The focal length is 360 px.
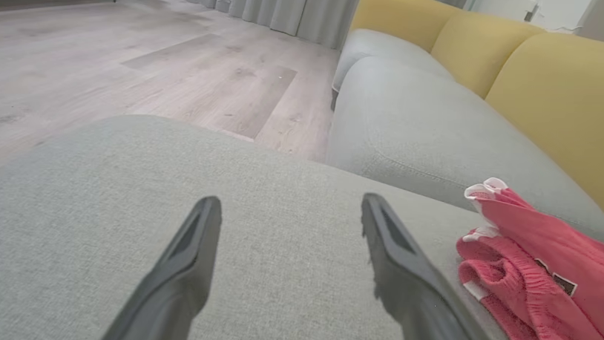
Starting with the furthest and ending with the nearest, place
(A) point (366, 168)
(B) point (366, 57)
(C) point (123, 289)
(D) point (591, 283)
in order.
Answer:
(B) point (366, 57) > (A) point (366, 168) > (D) point (591, 283) > (C) point (123, 289)

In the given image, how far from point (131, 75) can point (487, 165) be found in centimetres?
142.1

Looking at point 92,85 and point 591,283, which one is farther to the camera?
point 92,85

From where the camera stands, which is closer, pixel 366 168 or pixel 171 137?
pixel 171 137

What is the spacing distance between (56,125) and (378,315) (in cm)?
111.3

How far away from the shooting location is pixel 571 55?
1168 mm

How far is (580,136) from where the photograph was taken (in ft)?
3.24

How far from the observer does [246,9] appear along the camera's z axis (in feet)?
12.01

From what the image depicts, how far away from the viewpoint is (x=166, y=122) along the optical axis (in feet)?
1.63

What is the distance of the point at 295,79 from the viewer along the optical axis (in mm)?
2264

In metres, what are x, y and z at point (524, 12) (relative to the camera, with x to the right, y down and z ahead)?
(1.354, -0.958, 2.216)

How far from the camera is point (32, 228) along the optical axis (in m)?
0.26

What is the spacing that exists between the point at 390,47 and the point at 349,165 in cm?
151.1

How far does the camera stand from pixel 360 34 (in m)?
2.33

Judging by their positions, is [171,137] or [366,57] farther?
[366,57]

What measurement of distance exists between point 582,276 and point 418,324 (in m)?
0.27

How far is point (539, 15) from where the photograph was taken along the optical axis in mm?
2036

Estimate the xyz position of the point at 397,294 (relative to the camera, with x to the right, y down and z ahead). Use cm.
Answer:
(2.1, 2.7, 8.0)

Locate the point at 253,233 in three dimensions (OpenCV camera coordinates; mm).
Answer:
(-42, 55, 314)

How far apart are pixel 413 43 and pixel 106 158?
2.79 meters

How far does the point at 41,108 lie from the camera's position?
1095mm

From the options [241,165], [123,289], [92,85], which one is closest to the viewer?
[123,289]

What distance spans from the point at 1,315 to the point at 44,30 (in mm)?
2017
